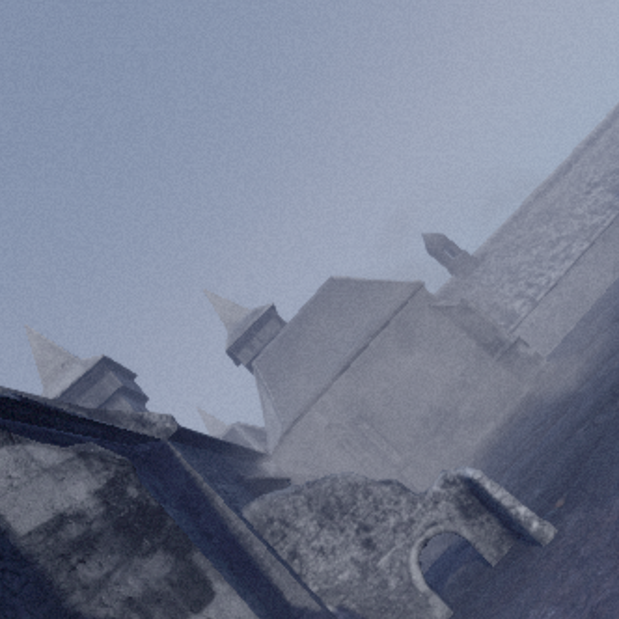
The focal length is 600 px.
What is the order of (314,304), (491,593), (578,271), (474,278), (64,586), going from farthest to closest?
(474,278)
(578,271)
(314,304)
(491,593)
(64,586)

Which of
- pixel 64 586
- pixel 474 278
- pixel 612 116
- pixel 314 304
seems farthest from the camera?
pixel 612 116

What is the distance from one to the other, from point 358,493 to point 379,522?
757 millimetres

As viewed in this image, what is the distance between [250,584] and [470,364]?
62.3 ft

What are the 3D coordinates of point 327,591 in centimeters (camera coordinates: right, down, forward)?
(41, 605, 1280)

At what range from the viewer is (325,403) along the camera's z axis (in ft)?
98.4

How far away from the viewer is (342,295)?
3297 cm

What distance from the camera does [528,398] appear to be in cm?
2794

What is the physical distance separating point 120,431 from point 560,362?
25371 mm

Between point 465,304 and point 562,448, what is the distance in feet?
45.0

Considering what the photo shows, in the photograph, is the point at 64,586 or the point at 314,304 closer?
the point at 64,586

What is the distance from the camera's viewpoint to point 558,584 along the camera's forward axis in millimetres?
8854

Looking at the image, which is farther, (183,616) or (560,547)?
(560,547)

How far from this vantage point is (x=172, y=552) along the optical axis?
224 inches

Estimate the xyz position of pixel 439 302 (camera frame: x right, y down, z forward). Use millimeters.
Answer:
(6530, -328, 29637)

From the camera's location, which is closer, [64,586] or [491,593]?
[64,586]

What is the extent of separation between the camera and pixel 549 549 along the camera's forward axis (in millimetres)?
10392

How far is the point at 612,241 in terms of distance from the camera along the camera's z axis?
4145cm

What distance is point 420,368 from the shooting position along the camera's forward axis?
29337mm

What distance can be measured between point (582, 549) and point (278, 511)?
6497 millimetres

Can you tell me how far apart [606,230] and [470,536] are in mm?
35590

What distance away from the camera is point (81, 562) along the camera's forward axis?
5.22m

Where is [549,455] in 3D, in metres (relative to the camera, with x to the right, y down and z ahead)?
(6.53, 3.97, 16.07)
